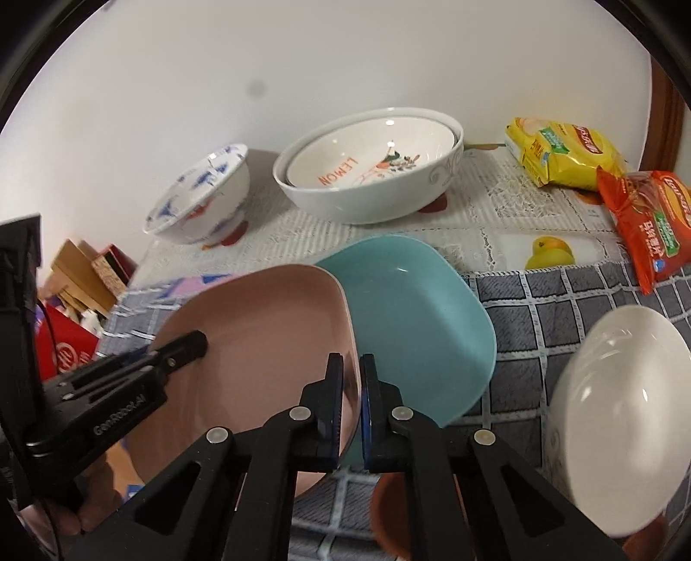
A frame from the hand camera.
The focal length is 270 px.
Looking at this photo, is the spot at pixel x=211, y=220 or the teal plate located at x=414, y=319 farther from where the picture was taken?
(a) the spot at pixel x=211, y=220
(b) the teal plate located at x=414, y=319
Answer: a
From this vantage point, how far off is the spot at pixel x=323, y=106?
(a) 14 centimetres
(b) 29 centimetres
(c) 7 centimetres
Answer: b
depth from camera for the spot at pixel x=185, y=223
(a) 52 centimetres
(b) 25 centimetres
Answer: b
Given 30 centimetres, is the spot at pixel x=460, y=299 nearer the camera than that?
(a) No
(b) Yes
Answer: b
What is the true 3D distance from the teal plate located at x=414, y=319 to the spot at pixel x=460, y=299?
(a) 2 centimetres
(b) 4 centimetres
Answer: b
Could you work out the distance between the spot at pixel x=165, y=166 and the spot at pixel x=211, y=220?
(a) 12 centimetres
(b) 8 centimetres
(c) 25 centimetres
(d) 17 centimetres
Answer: c
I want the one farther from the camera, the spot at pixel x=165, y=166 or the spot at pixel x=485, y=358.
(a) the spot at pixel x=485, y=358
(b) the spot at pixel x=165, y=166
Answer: b
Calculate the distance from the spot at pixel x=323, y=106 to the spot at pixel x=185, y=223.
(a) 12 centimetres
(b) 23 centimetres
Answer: b
